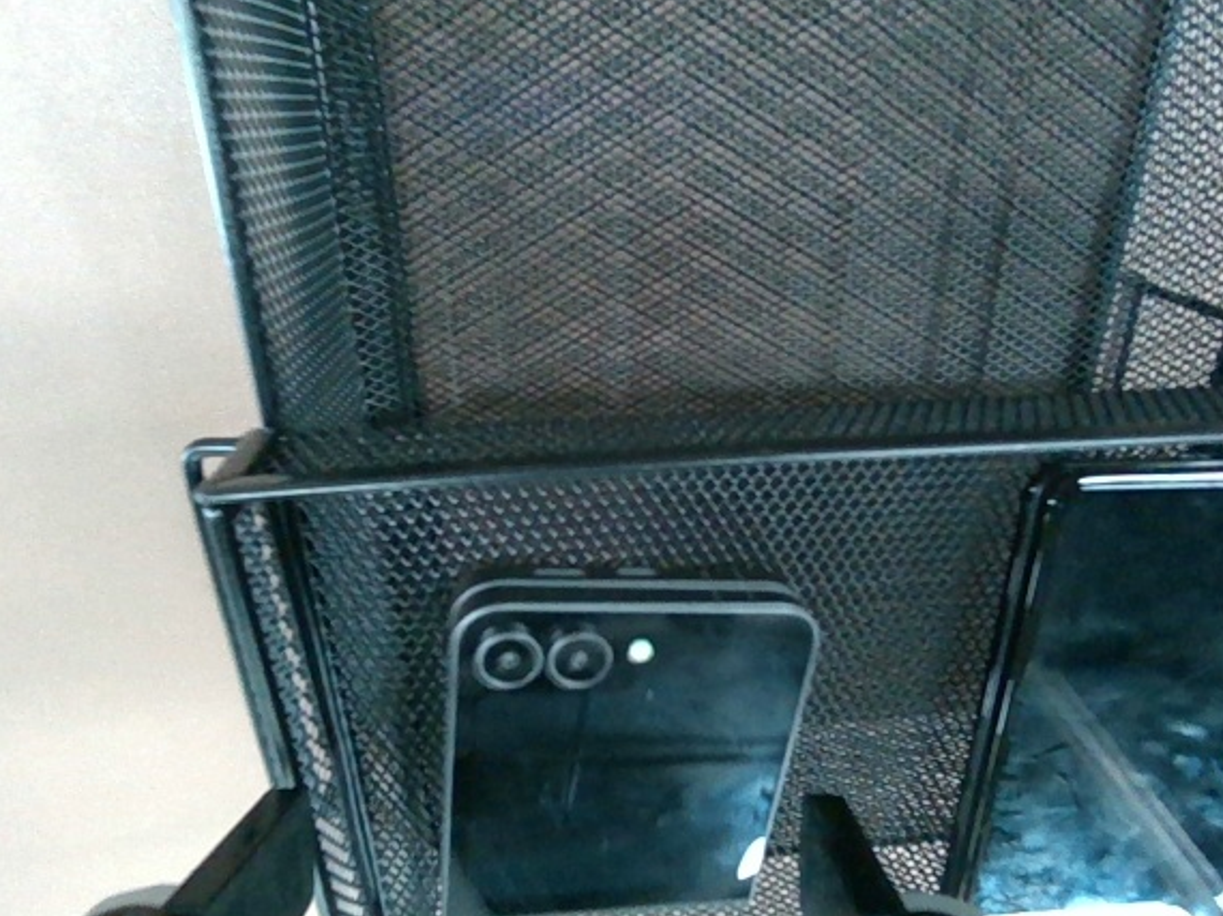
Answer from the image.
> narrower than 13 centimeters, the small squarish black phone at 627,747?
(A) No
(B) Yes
(B) Yes
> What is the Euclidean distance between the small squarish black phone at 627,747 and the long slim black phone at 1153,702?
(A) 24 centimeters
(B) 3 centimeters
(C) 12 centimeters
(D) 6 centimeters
(C) 12 centimeters
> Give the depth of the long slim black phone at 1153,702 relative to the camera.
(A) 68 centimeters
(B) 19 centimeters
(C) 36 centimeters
(B) 19 centimeters
